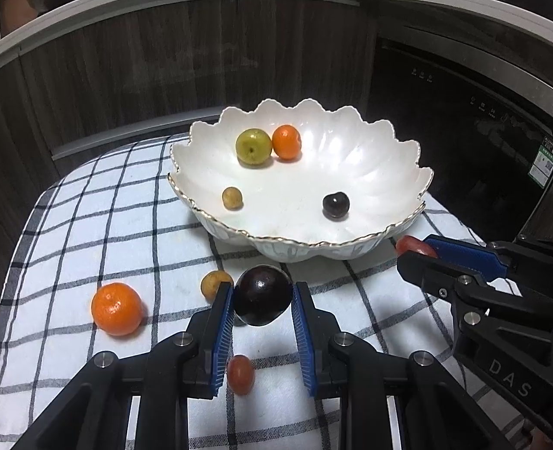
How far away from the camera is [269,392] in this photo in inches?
6.24

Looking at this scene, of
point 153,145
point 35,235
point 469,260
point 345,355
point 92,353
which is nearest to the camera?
point 345,355

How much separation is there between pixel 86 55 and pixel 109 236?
0.528 m

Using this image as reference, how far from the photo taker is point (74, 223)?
265 mm

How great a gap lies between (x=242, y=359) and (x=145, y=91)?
65.8cm

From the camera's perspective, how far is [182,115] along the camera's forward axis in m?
0.641

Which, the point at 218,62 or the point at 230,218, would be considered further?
the point at 218,62

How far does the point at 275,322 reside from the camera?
0.201m

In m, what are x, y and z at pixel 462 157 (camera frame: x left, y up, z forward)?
(-0.420, 0.147, 0.476)

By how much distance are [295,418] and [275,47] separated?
741 mm

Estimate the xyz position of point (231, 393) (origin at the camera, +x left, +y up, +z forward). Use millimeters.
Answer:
(30, -117, 157)

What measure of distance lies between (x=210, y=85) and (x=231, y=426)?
699mm

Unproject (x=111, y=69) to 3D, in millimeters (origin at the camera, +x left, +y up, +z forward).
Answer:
(400, 384, 477)

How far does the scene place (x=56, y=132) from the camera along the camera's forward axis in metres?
0.511

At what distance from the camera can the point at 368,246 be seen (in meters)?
0.187

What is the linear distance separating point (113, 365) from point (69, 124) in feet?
2.458

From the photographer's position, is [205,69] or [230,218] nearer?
[230,218]

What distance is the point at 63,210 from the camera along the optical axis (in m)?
0.280

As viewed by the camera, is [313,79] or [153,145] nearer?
[153,145]

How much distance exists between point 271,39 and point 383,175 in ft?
1.673

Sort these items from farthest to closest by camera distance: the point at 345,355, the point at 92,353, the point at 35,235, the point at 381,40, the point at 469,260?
the point at 381,40
the point at 35,235
the point at 92,353
the point at 469,260
the point at 345,355

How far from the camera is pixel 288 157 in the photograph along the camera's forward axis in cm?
34.6

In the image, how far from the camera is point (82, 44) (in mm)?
396
